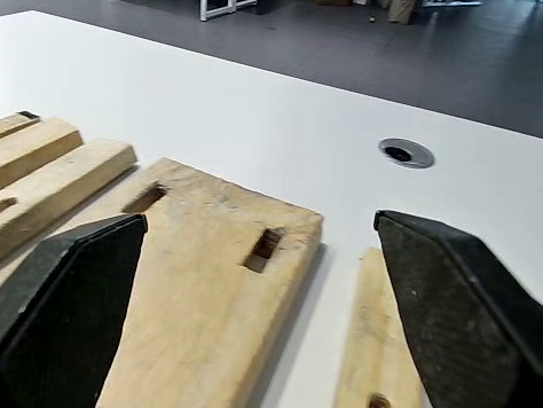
Depth estimate for the spot at column 79, row 288, please. Report lengths in centimetres. No need to be exact. Format: JSON -> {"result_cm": 7}
The spot at column 442, row 177 vs the spot at column 254, row 269, which is nearer the lens? Format: JSON -> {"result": "spot at column 254, row 269"}
Which sits further from the lens, the spot at column 151, row 299 or the spot at column 311, row 87? Format: JSON -> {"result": "spot at column 311, row 87"}
How far away does the spot at column 372, row 316 sit from the point where this was shot, in centimetres? No need to be exact. Format: JSON -> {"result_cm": 19}
